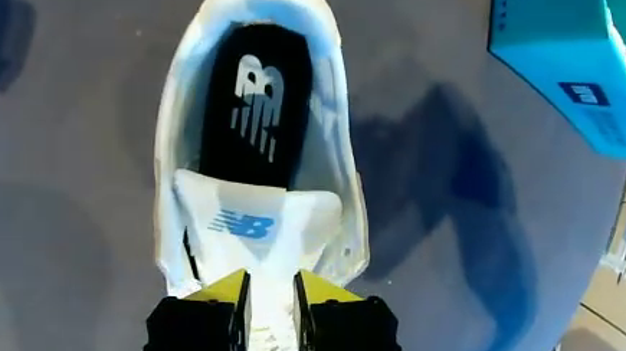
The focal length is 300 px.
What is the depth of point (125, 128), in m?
0.202
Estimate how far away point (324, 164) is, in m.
0.139
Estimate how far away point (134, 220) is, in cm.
21.5
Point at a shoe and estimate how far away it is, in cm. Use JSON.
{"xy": [258, 194], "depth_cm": 10.7}
